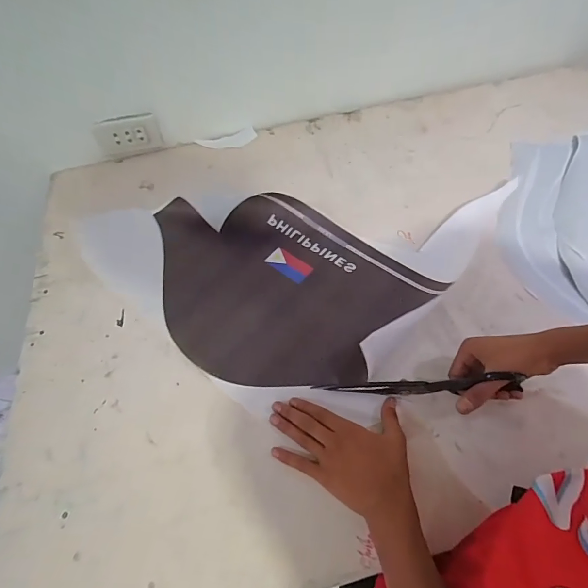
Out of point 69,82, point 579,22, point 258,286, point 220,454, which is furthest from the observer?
point 579,22

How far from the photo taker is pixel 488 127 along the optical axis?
2.561 feet

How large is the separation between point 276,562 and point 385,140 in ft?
2.42

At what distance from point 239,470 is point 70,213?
562 mm

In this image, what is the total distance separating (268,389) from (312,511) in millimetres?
150

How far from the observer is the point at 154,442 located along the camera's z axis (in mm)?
483

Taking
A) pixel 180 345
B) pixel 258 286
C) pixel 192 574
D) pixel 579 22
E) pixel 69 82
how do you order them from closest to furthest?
pixel 192 574 < pixel 180 345 < pixel 258 286 < pixel 69 82 < pixel 579 22

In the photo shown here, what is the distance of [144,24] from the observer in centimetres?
67.9

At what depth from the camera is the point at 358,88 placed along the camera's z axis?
1027mm

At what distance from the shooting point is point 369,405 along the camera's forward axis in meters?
0.49

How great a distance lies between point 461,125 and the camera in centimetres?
79.1

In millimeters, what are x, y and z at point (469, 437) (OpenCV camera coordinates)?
(215, 175, 466)

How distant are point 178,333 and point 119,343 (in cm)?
9.2

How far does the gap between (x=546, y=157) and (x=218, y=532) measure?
825 mm

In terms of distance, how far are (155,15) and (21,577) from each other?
0.82m

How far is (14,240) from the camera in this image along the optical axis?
1.05 metres

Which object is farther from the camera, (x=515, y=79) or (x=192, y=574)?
(x=515, y=79)

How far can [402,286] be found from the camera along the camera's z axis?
1.919 ft

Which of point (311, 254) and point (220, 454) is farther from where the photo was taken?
point (311, 254)

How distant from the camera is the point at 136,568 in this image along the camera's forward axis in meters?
0.41

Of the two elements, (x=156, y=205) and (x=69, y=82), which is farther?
(x=69, y=82)

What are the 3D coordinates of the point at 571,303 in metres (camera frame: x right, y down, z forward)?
(0.399, 0.014, 0.547)

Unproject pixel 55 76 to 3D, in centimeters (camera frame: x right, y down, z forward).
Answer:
(-49.5, -45.2, 79.1)
